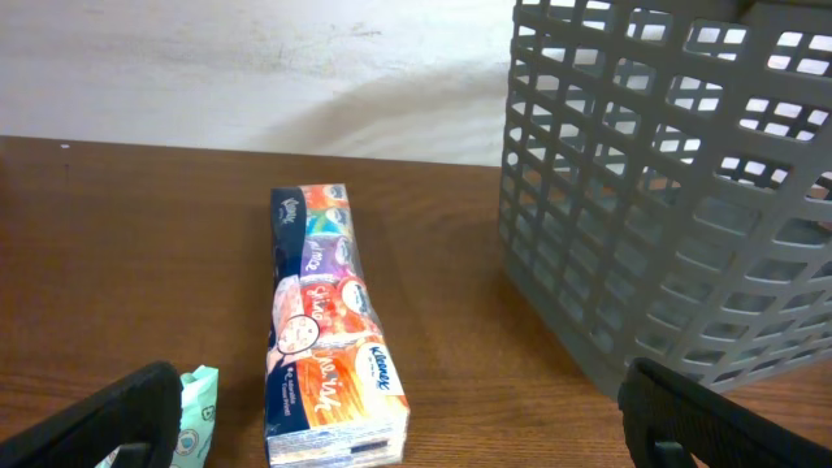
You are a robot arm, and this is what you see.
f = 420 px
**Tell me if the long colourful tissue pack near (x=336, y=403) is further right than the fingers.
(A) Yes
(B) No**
B

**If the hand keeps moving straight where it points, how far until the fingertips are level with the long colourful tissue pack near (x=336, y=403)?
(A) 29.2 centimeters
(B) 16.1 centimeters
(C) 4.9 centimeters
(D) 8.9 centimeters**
D

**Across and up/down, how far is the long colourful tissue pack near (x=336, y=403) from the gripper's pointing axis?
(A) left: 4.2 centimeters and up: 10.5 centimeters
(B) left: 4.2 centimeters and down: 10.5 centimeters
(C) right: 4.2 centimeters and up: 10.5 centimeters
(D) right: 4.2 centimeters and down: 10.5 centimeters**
B

